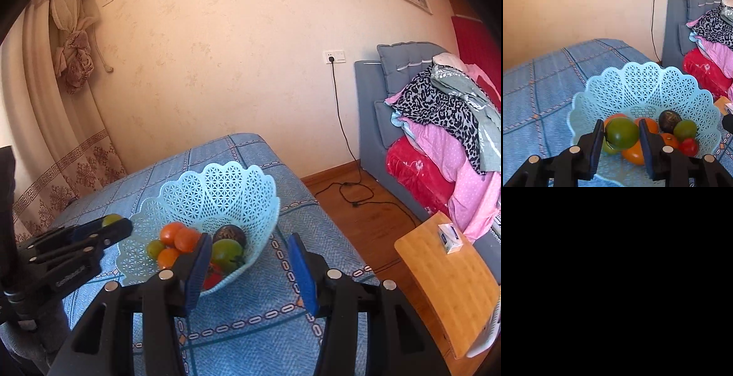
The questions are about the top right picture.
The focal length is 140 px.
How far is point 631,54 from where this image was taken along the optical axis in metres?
0.395

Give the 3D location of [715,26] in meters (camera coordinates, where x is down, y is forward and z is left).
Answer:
(-0.644, 0.988, -0.943)

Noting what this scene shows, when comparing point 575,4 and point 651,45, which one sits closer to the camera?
point 575,4

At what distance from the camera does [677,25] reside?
1207 mm

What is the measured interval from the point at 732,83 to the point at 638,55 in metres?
1.023

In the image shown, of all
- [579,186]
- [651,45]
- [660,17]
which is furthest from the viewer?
[651,45]

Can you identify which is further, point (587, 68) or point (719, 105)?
point (719, 105)

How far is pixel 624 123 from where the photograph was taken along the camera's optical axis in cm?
10.8

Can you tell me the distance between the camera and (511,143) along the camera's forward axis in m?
0.193

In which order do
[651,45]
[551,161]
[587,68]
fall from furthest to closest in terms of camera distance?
1. [651,45]
2. [587,68]
3. [551,161]

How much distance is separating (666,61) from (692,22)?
0.557m

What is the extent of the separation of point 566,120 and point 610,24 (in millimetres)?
1035

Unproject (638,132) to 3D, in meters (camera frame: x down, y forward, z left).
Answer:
(0.033, 0.112, -0.017)

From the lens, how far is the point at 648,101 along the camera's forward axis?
0.256m

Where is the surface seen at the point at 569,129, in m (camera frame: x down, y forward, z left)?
(0.062, 0.222, 0.083)

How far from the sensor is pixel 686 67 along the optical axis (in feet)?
4.106

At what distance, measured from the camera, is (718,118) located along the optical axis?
0.155m

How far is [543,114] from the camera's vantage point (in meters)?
0.245

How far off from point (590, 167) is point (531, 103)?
0.261 metres

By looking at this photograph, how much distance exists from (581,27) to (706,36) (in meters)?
1.101

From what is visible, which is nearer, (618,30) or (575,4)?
(575,4)

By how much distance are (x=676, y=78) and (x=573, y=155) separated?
0.221 metres

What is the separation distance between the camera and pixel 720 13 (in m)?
0.944
